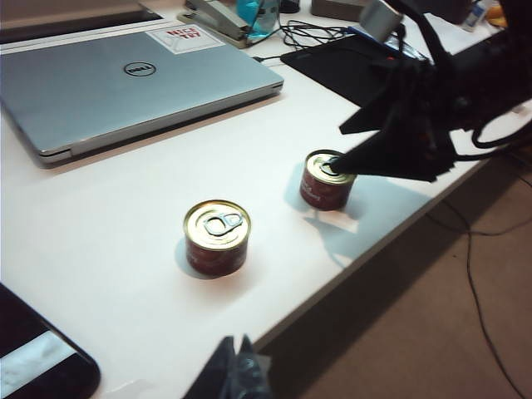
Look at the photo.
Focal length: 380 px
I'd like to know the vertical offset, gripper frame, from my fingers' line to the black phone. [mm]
127 millimeters down relative to the gripper axis.
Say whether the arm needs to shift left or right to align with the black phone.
Left, I think.
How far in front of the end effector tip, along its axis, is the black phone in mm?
About 91 millimeters.
